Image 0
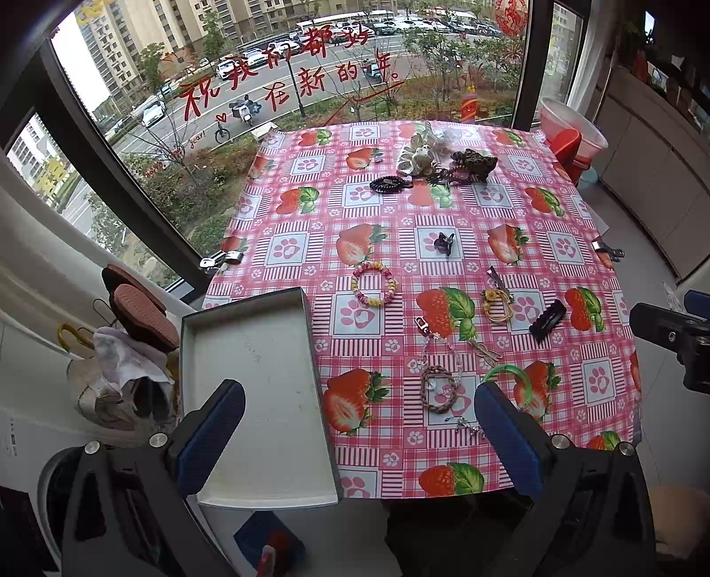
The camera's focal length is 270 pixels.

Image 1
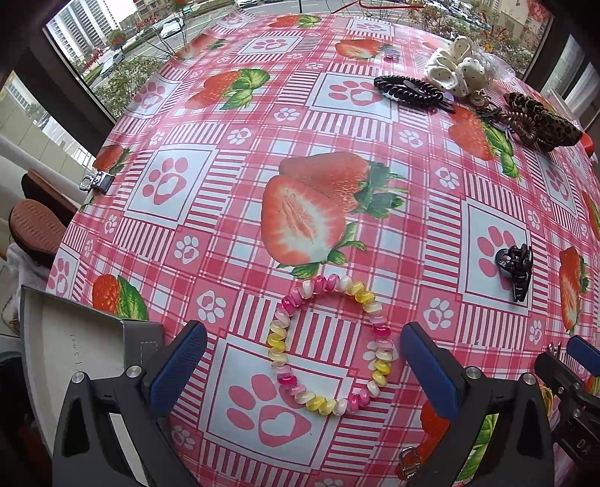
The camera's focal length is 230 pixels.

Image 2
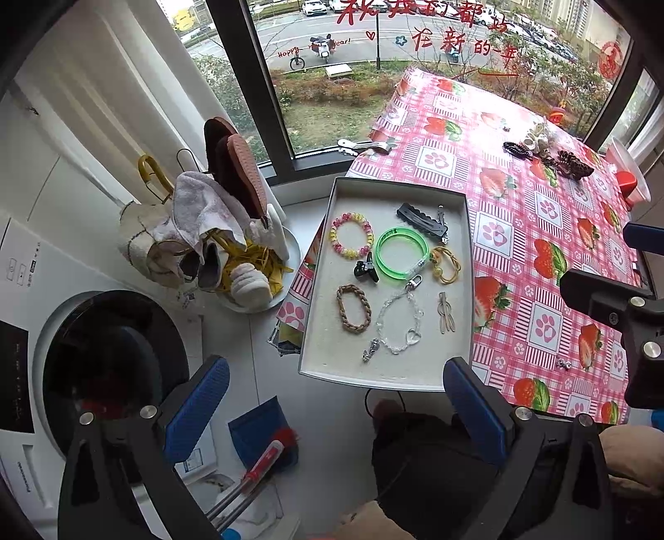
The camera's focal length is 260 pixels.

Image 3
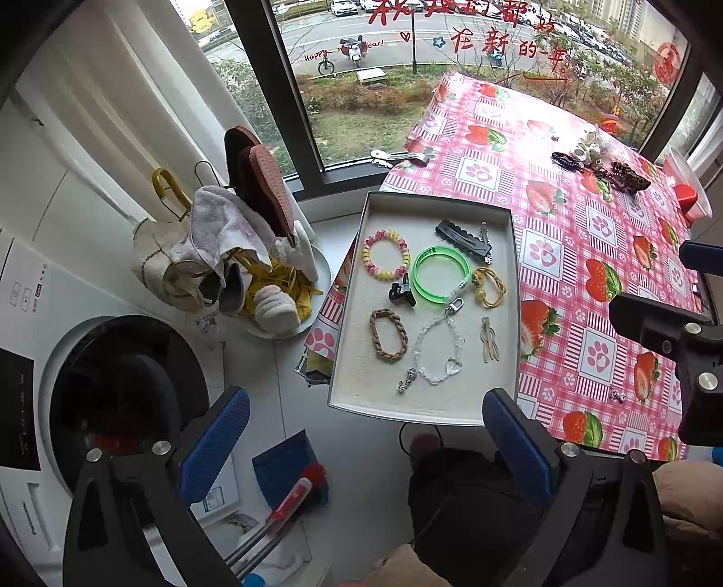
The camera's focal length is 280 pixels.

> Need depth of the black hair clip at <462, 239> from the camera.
About 37.1 centimeters from the camera.
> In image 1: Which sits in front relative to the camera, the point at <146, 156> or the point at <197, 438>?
I'd say the point at <197, 438>.
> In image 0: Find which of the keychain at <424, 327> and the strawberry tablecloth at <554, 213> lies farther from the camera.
The strawberry tablecloth is more distant.
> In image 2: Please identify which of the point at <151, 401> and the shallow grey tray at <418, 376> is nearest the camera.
That's the shallow grey tray at <418, 376>.
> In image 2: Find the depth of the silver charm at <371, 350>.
Close to 32.5 centimeters.
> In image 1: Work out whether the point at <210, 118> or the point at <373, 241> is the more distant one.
The point at <210, 118>, I'd say.
